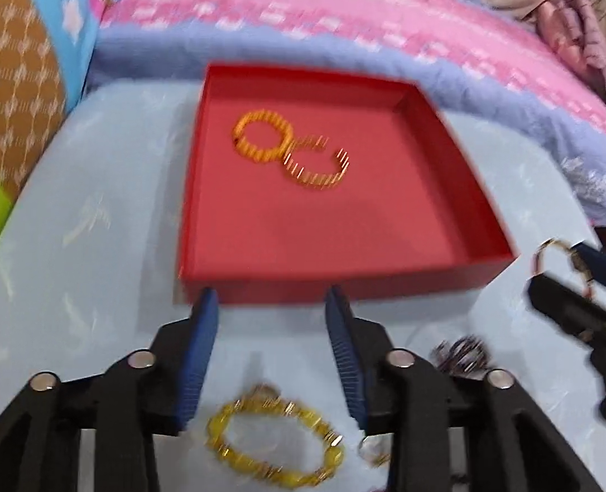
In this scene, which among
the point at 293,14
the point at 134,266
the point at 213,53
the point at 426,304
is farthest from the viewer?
the point at 293,14

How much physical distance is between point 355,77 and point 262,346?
0.287 m

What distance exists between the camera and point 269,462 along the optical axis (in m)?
0.176

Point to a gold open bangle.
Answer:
(317,169)

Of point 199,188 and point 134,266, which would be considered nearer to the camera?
point 134,266

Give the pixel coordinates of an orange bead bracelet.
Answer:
[261,141]

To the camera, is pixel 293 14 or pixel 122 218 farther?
pixel 293 14

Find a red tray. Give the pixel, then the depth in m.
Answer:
(454, 155), 0.298 m

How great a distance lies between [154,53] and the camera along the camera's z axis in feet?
1.174

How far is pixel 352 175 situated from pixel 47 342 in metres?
0.288

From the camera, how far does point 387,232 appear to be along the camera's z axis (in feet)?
0.923

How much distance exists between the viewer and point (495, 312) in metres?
0.258

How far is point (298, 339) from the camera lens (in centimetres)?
22.2

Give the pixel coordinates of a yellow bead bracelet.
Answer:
(275, 442)

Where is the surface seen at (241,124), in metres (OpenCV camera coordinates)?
(-0.060, -0.119, 0.317)

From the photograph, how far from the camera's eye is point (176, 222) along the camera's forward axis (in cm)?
25.2

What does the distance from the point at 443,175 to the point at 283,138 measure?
16.5 centimetres

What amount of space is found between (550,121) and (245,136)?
0.526 m

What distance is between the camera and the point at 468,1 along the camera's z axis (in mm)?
826

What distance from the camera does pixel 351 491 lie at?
172 millimetres

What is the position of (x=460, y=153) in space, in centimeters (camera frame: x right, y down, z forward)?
(15.0, -8.2, 29.1)
